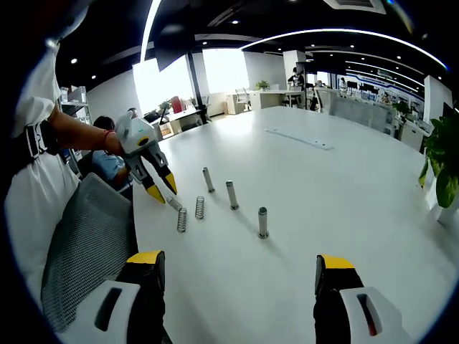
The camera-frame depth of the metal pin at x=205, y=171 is 305 millimeters.
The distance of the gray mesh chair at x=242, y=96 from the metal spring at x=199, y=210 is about 4666 millimeters.
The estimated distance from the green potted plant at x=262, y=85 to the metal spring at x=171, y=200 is 4709 millimeters.
